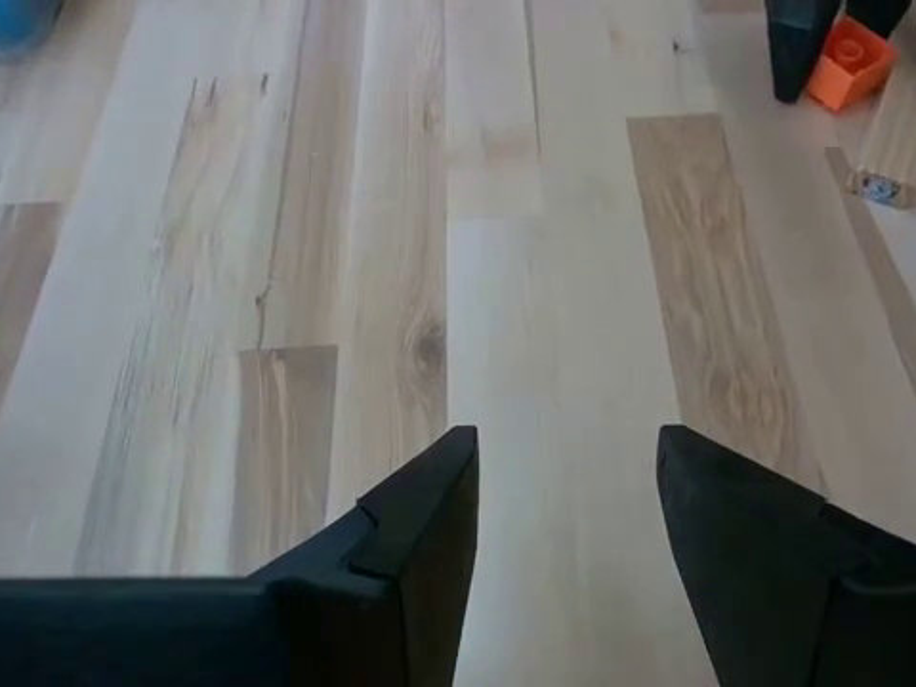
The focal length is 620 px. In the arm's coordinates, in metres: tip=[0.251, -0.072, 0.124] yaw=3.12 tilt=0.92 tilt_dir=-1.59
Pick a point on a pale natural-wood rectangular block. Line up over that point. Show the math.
Pale natural-wood rectangular block: at (882, 182)
Spot straight below the gripper: (546, 592)
Offset right in the picture ≈ 0.151 m
Offset up in the picture ≈ 0.162 m
Picture right, in the arm's axes = (cos(yaw), sin(yaw)) = (cos(3.12), sin(3.12)) = (-1.000, 0.022)
Picture up, in the arm's axes = (-sin(yaw), cos(yaw)) = (-0.022, -1.000)
Move = offset right × picture right + offset up × picture up = 0.151 × (-1.000, 0.022) + 0.162 × (-0.022, -1.000) = (-0.155, -0.159) m
New position = tip + move = (0.251, -0.072) + (-0.155, -0.159) = (0.096, -0.231) m
Length of the move = √((-0.155)² + (-0.159)²) = 0.222 m
Lined up to begin with (within 0.02 m)? 0.222 ≥ 0.02, so no
